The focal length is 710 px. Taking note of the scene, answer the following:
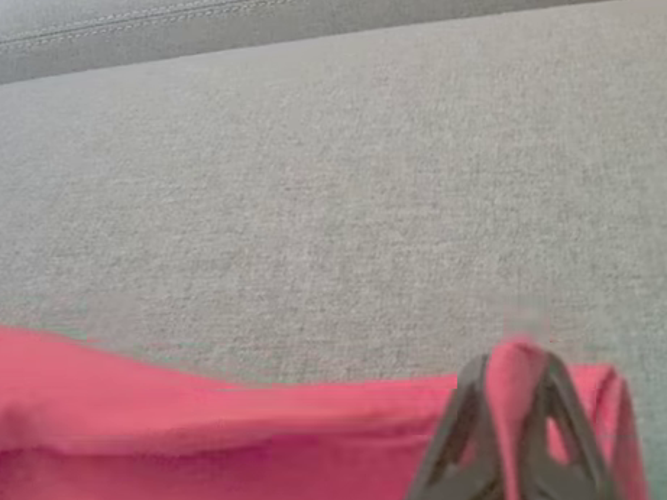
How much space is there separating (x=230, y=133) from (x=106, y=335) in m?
0.102

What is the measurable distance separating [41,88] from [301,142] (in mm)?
178

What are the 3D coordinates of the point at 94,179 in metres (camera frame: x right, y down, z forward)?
(-0.082, -0.024, 0.281)

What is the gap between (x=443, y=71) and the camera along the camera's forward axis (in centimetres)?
28.5

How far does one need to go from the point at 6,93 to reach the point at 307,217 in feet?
0.746

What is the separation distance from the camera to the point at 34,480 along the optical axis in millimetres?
151

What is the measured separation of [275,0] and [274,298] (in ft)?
1.230

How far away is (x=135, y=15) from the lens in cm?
55.7

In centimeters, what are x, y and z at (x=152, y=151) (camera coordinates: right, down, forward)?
(-6.3, -3.5, 28.6)

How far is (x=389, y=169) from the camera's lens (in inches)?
9.21

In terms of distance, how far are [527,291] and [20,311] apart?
0.480ft

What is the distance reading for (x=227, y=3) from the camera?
537 millimetres

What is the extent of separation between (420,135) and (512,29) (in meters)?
0.098

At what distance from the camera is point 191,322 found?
0.667 ft

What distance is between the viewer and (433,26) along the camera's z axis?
0.337 metres

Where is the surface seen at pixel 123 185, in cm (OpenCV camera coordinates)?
(-7.0, -2.1, 27.1)

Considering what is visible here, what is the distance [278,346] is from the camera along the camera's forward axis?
0.617 feet

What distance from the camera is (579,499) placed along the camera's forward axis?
0.223 ft
